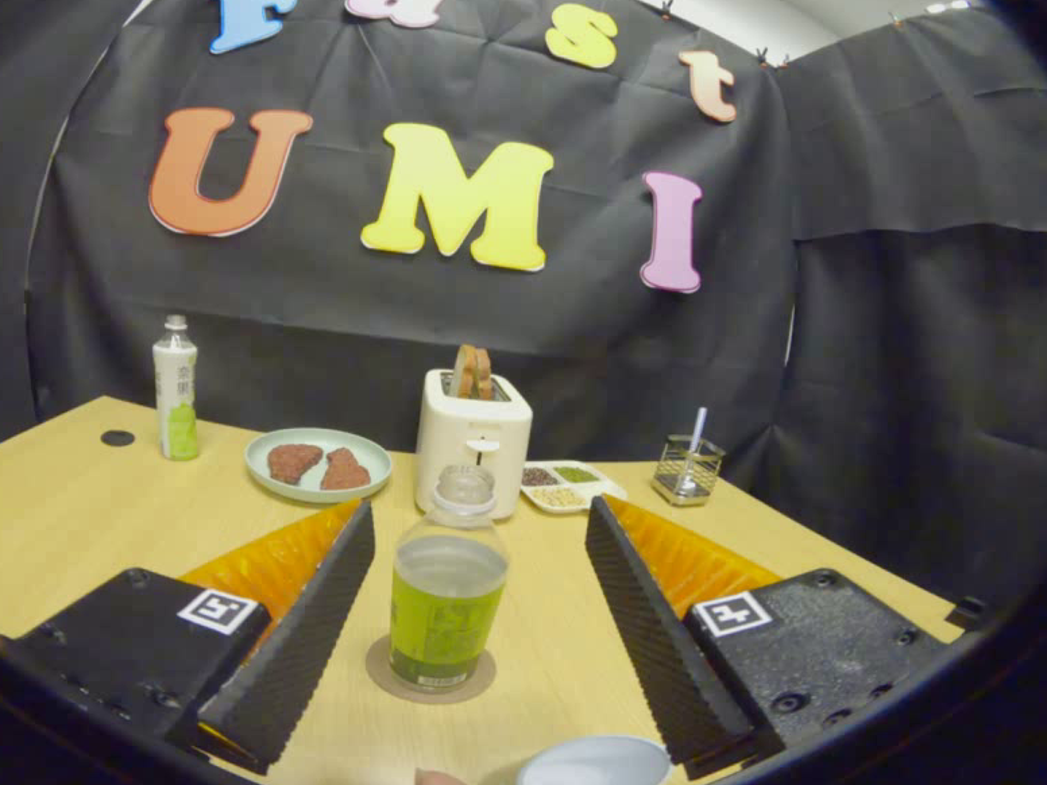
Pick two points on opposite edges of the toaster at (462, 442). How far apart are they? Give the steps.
True span ≈ 12.1 cm
Edges: (419, 438), (526, 450)
Span in the image = √((526 − 419)² + (450 − 438)²) = 108 px
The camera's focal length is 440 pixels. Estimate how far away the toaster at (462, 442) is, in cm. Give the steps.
Distance = focal length × true span ÷ span in the image = 440 × 12.1 ÷ 108 = 49.3 cm
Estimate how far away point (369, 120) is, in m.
0.711
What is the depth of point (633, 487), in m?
0.641
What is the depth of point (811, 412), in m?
0.843
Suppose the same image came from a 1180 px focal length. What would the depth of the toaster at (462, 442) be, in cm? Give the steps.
Distance = focal length × true span ÷ span in the image = 1180 × 12.1 ÷ 108 = 132.2 cm
